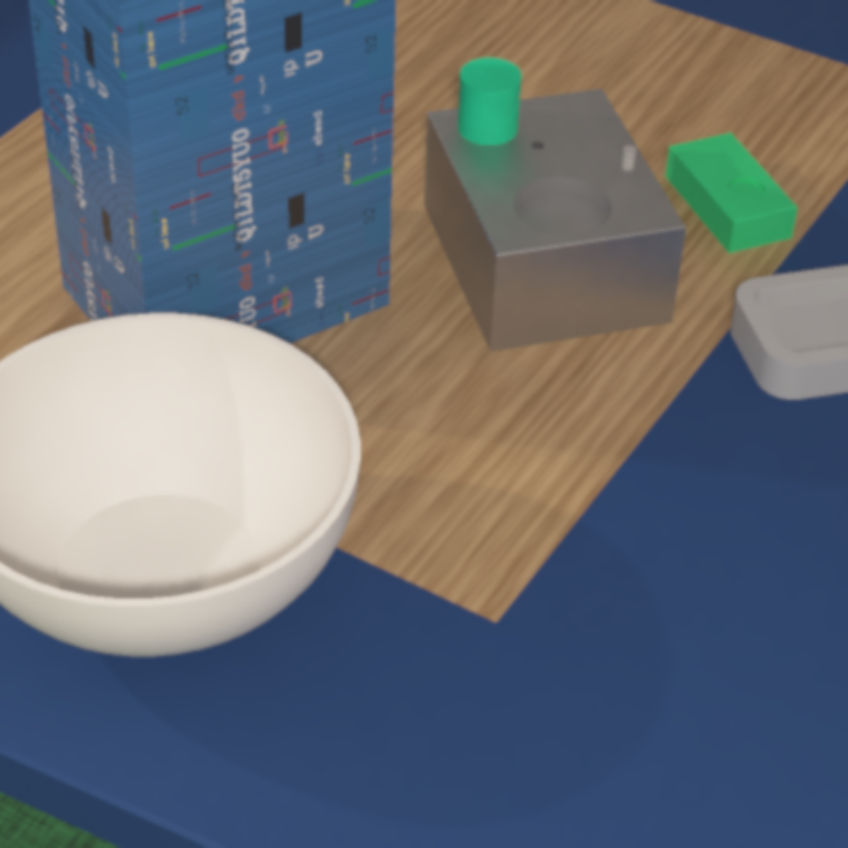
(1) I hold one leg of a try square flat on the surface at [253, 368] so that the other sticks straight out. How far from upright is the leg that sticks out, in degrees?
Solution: Approximately 79 degrees.
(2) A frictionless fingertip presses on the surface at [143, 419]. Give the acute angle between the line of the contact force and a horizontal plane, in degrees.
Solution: Approximately 36 degrees.
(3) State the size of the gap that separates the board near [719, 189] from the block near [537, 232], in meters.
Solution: Approximately 0.037 meters.
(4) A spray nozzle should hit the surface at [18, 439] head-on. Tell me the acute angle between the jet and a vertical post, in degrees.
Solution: Approximately 63 degrees.
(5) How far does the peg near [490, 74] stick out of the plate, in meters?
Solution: Approximately 0.029 meters.
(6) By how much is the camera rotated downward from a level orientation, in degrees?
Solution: Approximately 43 degrees.
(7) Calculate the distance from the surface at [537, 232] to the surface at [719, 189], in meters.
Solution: Approximately 0.131 meters.
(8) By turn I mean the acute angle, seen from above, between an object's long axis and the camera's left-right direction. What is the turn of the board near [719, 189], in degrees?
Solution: Approximately 68 degrees.
